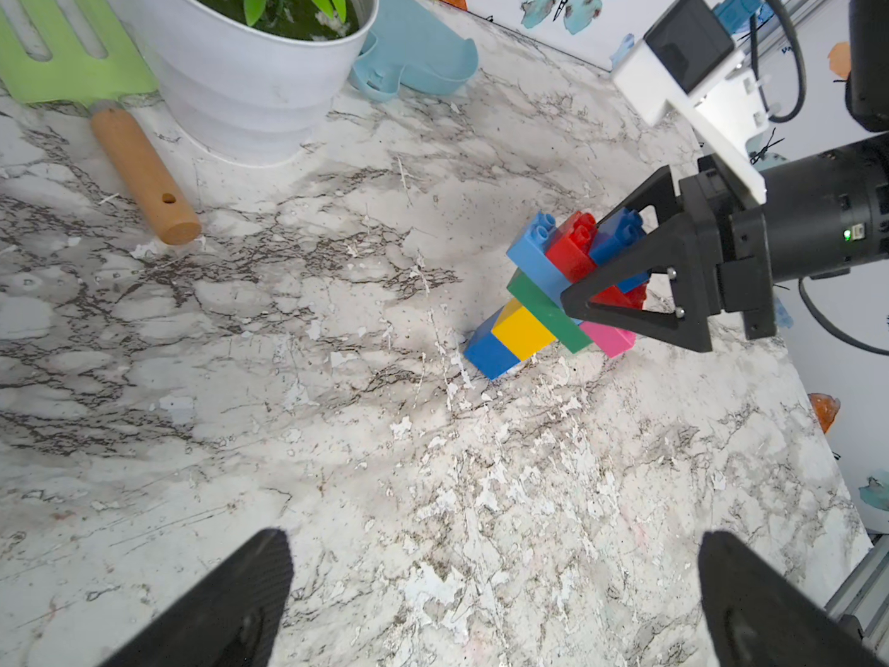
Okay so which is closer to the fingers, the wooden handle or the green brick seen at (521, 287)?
the green brick
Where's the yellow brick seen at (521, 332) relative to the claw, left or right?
right
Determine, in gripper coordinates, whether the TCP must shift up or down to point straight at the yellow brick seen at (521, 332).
down
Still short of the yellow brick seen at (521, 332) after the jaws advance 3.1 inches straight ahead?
yep
